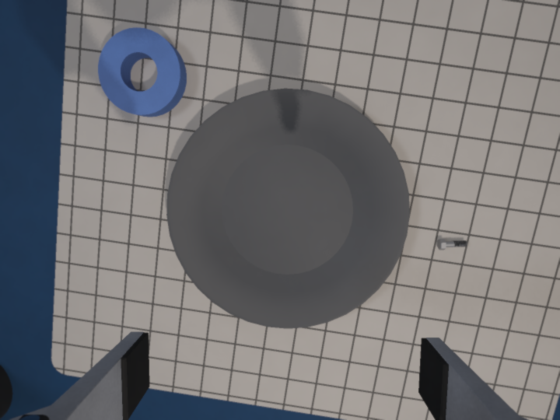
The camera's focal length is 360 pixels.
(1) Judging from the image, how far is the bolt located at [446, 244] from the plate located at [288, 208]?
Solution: Roughly 147 mm in a straight line.
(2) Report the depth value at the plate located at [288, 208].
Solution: Depth: 337 mm.
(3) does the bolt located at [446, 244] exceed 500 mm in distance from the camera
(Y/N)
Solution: N.
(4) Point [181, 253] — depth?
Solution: Estimated at 329 mm.
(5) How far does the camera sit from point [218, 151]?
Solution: Maybe 323 mm.
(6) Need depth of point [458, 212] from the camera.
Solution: 335 mm.
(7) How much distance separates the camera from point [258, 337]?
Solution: Roughly 363 mm from the viewpoint.
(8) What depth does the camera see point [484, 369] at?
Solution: 357 mm.
